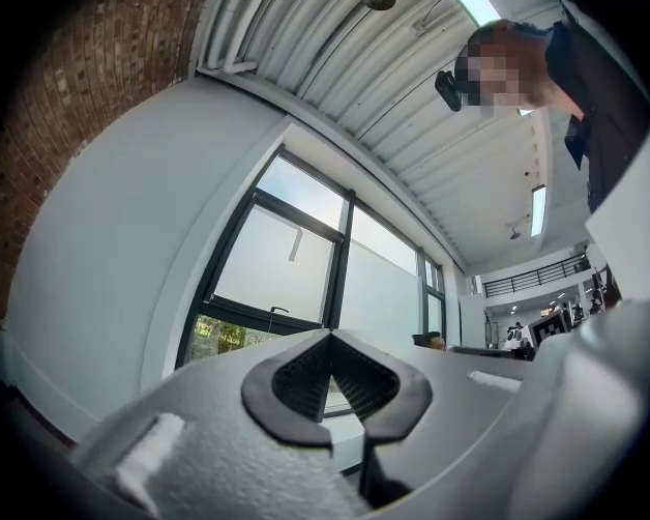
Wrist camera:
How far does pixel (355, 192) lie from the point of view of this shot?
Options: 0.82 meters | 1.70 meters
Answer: 1.70 meters
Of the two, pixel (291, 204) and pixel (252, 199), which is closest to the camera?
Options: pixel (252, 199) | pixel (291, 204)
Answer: pixel (252, 199)
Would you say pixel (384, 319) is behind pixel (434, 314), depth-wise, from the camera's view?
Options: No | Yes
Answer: No
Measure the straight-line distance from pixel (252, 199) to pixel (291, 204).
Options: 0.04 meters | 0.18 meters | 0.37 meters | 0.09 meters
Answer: 0.37 meters
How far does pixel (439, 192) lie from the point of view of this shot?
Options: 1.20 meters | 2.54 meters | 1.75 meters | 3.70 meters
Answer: 1.75 meters
